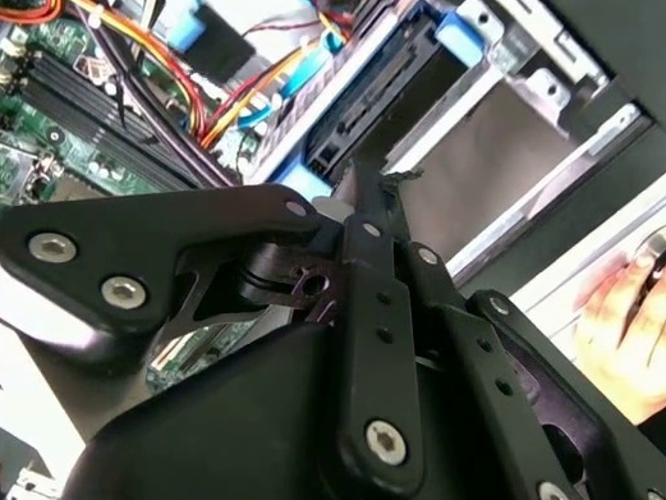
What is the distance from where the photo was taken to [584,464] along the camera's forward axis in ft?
0.317

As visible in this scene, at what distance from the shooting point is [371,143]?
7.39 inches

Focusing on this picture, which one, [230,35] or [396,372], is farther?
[230,35]

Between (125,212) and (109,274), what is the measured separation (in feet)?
0.054

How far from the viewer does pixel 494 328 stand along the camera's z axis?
0.113m

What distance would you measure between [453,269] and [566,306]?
276 mm

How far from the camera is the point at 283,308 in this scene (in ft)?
0.389

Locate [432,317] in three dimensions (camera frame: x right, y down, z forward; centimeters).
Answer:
(2.1, 1.4, 10.5)

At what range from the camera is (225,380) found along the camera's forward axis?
0.071m

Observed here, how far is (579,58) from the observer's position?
15.7 centimetres

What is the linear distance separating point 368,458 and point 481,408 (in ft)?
0.088

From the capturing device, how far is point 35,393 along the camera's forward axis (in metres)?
0.069

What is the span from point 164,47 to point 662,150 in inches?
8.09

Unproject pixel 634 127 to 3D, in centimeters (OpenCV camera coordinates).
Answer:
(10.2, -4.2, 16.9)

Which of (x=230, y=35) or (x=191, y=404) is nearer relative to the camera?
(x=191, y=404)

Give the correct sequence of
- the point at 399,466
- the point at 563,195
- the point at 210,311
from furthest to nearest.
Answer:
the point at 563,195
the point at 210,311
the point at 399,466

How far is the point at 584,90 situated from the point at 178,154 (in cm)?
19.4

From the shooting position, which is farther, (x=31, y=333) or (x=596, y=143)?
(x=596, y=143)

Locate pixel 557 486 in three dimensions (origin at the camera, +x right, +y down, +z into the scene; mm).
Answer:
(31, 33, 71)

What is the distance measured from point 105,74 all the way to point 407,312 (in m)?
0.271

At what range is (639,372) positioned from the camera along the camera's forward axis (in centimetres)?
38.8

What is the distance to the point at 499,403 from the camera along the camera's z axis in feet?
0.266

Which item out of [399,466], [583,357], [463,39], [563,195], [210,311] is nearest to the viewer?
[399,466]
